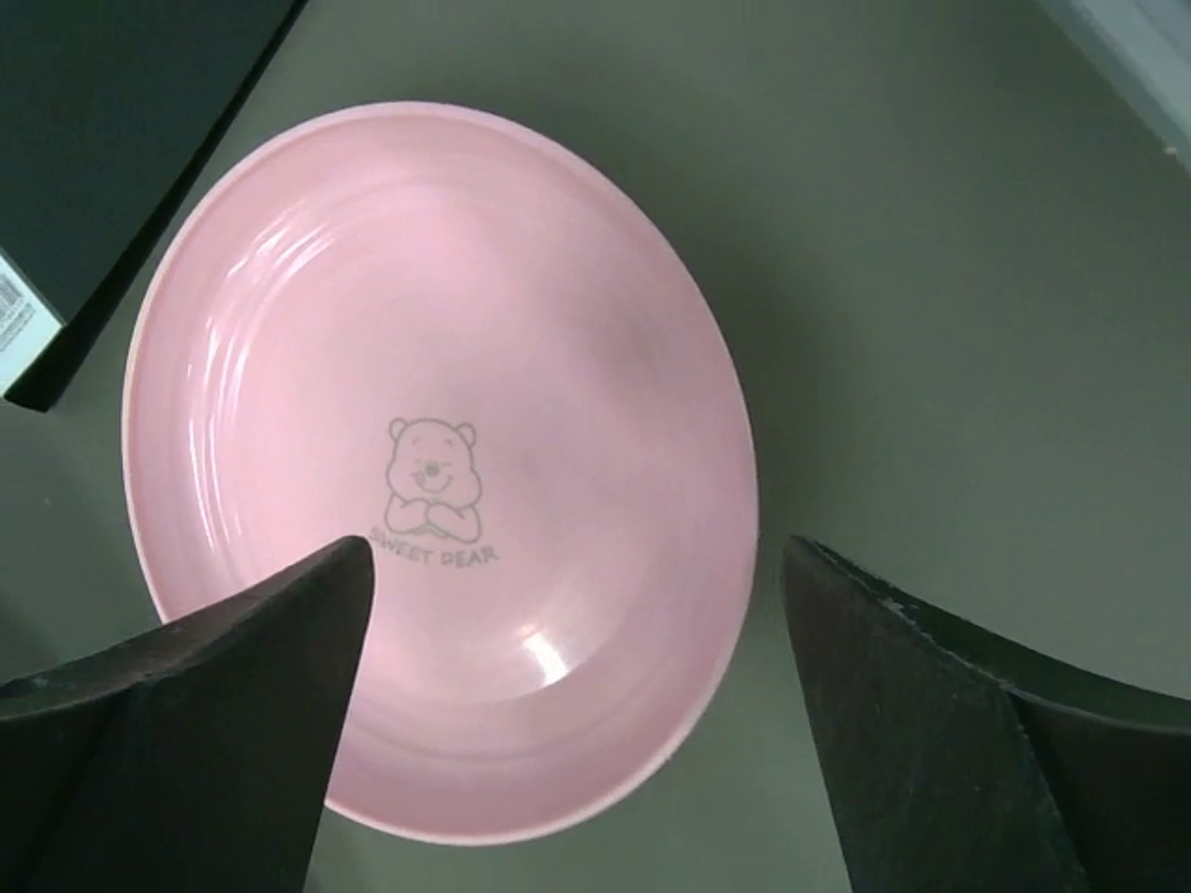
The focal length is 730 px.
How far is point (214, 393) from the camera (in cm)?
22.9
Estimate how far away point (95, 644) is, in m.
0.29
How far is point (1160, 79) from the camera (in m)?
0.16
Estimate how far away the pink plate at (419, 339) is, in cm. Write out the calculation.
True size ≈ 19.5 cm
Edges: (206, 196), (687, 734)
Apparent size = sqrt((687 - 206)^2 + (734 - 196)^2) = 722 px
Depth = focal length * true size / apparent size = 730 * 19.5 / 722 = 19.7 cm
